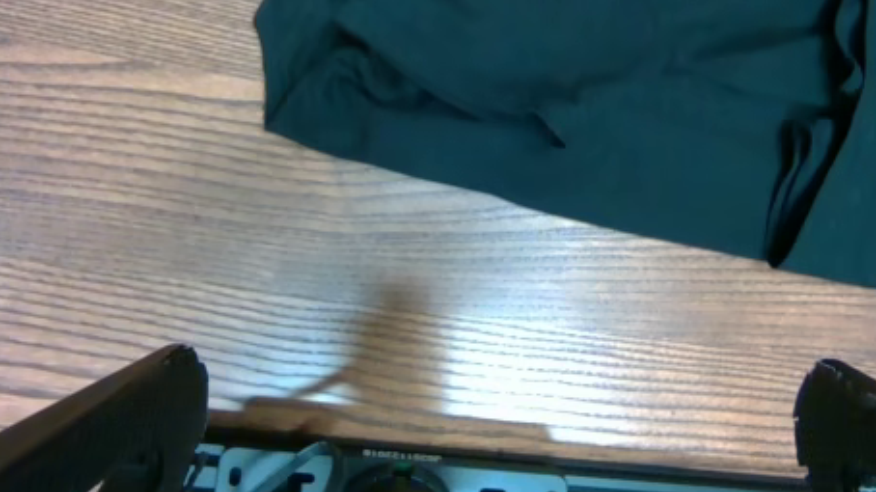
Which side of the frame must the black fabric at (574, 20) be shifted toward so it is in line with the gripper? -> left
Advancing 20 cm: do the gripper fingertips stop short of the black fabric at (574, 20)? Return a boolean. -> True
